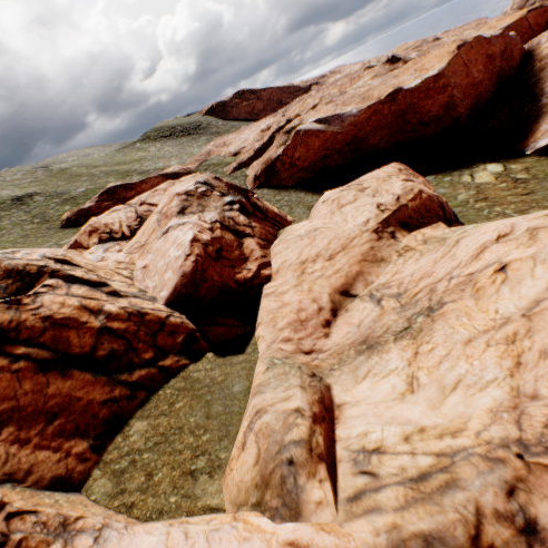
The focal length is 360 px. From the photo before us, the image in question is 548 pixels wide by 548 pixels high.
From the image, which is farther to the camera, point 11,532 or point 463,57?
point 463,57

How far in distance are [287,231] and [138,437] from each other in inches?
610

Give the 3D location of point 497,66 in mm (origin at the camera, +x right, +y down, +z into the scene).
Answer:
(27126, -25499, 45033)

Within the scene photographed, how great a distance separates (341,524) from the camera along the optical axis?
953 cm

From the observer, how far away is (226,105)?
7807 cm

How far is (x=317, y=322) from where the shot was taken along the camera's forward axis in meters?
18.0

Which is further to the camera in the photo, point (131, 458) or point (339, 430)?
point (131, 458)

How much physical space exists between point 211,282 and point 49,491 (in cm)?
1144

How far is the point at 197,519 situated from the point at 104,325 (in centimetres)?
962

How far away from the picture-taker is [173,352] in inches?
692

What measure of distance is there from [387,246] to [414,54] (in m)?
58.4

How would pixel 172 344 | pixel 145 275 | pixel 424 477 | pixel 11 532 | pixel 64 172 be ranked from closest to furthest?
pixel 424 477, pixel 11 532, pixel 172 344, pixel 145 275, pixel 64 172

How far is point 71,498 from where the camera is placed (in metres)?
12.3

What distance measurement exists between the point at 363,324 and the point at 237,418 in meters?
6.93

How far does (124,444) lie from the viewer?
14.2 metres

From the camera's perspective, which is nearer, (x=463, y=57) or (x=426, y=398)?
(x=426, y=398)

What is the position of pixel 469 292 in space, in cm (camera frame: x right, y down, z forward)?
(731, 66, 1409)

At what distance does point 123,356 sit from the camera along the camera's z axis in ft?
53.4

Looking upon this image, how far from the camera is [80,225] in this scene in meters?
38.7

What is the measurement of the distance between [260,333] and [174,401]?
5.42m

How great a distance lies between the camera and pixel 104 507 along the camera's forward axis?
1237 centimetres

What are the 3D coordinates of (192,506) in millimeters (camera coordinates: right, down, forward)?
(-2785, 7768, 12034)

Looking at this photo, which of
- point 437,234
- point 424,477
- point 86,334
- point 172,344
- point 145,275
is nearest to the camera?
point 424,477
